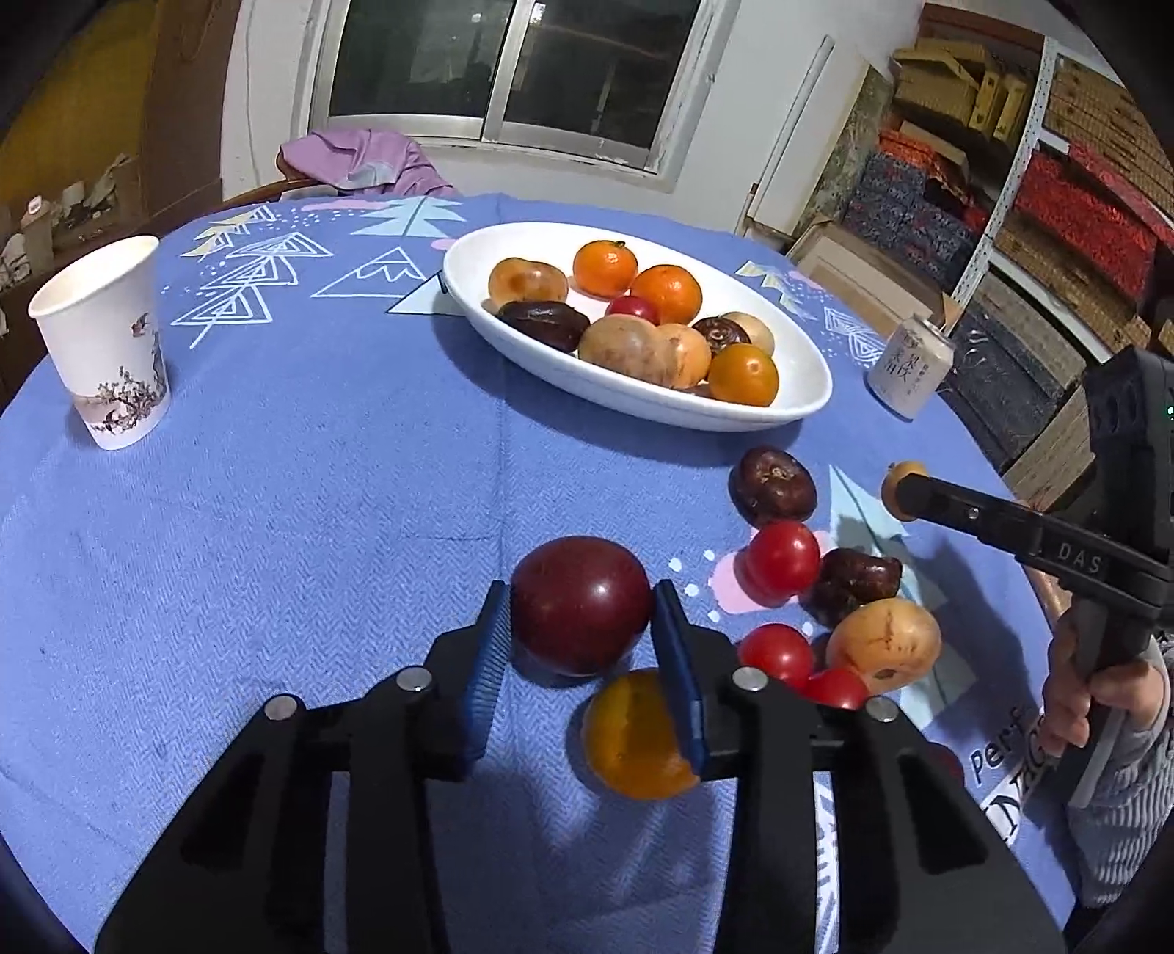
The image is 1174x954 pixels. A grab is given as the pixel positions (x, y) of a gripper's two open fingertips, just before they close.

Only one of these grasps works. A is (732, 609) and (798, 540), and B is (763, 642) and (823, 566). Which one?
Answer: A

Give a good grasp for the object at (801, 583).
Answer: [[754, 529], [762, 615]]

